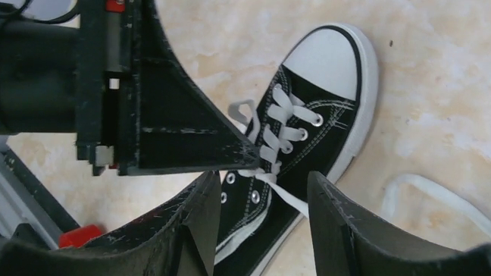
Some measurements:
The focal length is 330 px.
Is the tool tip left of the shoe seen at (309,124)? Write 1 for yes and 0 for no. 1
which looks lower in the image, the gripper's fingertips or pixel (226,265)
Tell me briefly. In the image, pixel (226,265) appears lower than the gripper's fingertips.
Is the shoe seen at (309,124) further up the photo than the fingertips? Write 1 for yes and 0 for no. 1.
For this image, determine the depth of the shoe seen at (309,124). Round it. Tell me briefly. The shoe seen at (309,124) lies at roughly 25 cm from the camera.
